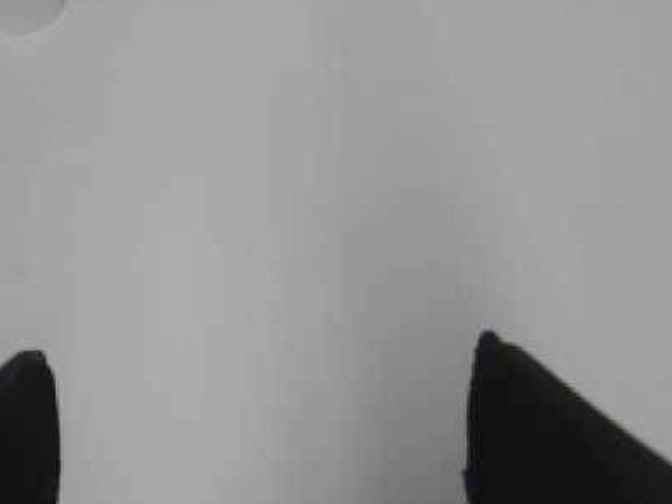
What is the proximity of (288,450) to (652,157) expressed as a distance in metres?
0.25

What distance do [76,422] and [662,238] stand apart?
1.022ft

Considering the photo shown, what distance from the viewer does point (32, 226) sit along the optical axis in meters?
0.45

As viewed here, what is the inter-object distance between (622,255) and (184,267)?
22.8 centimetres

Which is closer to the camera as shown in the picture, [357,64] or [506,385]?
[506,385]

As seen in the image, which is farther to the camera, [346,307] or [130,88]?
[130,88]

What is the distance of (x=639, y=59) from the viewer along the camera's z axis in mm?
500

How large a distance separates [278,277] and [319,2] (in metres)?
0.20

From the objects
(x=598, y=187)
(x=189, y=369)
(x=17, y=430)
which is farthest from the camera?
(x=598, y=187)

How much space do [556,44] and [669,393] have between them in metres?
0.22

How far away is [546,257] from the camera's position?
0.44 m

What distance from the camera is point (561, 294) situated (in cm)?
43.0

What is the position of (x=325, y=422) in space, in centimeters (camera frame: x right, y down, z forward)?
(-0.5, 8.1, 39.9)

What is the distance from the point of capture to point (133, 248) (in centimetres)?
44.6

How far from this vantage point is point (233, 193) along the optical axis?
462mm

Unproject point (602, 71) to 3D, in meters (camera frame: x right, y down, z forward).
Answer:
(0.155, -0.106, 0.497)

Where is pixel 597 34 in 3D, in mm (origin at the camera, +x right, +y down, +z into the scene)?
(156, -131, 510)

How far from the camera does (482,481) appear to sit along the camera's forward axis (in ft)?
0.39

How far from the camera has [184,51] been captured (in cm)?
51.3

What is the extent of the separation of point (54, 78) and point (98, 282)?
151 mm

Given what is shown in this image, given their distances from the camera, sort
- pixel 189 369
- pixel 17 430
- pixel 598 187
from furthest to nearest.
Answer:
pixel 598 187 → pixel 189 369 → pixel 17 430

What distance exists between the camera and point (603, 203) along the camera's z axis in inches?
17.90

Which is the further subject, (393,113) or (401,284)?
(393,113)
